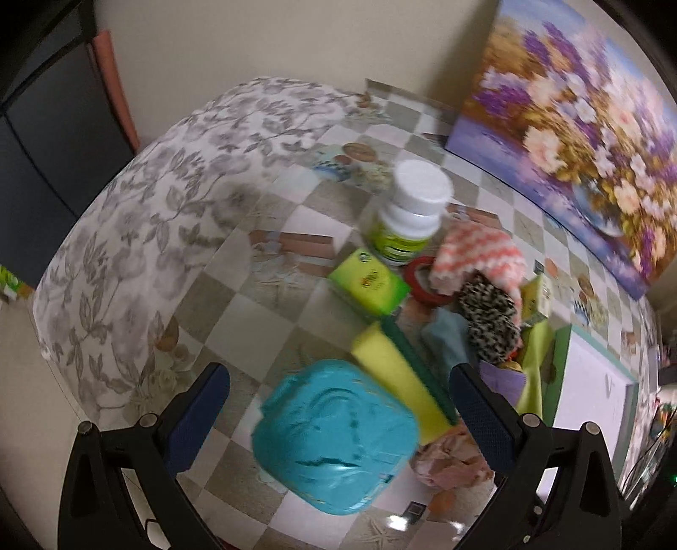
measured depth of the surface at column 453, row 273 (inches): 10
nearest pick (the surface at column 348, row 241, the surface at column 265, row 374): surface at column 265, row 374
larger camera distance the surface at column 259, row 413 or the table seen at column 262, row 313: table seen at column 262, row 313
